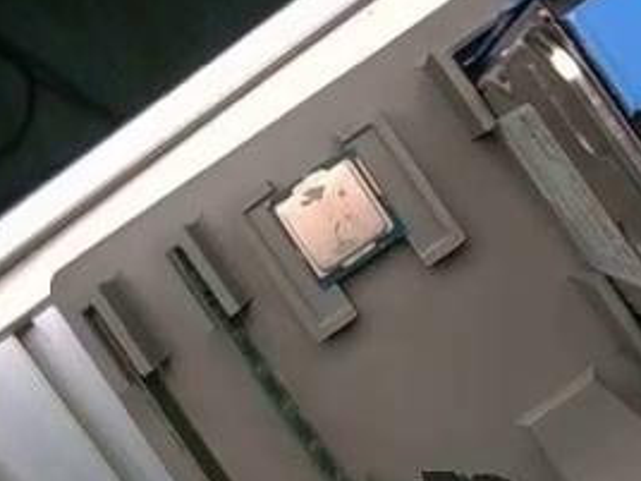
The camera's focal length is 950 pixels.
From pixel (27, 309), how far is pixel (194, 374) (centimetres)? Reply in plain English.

It comes to 6.8 centimeters.

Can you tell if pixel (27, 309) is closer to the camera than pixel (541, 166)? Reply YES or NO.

NO.

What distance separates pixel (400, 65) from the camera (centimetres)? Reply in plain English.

The camera is 34.3 centimeters from pixel (400, 65).

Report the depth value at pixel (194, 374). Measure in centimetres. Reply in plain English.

Pixel (194, 374) sits about 35.4 centimeters away.

